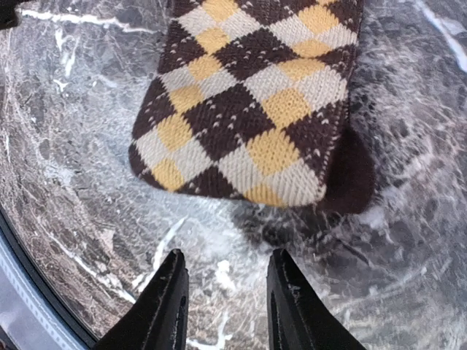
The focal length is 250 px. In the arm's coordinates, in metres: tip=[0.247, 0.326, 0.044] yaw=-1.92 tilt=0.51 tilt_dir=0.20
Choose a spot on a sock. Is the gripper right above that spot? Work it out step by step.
Sock: pixel (242, 118)
Spot straight below the gripper: (251, 228)
Error right in the image ≈ 0.003 m
Error up in the image ≈ 0.048 m
Image right, in the arm's axes = (cos(yaw), sin(yaw)) = (cos(-1.92), sin(-1.92)) = (-0.342, -0.940)
Image up, in the arm's axes = (-sin(yaw), cos(yaw)) = (0.940, -0.342)
Move = error right · image right + error up · image up = 0.003 · (-0.342, -0.940) + 0.048 · (0.940, -0.342) = (0.044, -0.019) m
Target = tip + move = (0.247, 0.326) + (0.044, -0.019) = (0.291, 0.307) m
Distance to move = √(0.044² + (-0.019)²) = 0.048 m
Lined up (within 0.02 m)? 0.048 ≥ 0.02, so no
